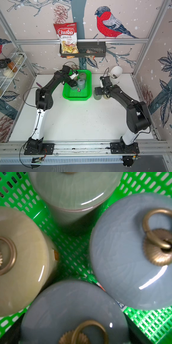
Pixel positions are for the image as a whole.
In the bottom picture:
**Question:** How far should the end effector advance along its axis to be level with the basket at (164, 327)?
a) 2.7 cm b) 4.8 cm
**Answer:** a

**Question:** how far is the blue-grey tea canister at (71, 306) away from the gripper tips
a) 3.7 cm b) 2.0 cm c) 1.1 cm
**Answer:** a

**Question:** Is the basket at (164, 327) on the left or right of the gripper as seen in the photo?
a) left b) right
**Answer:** b

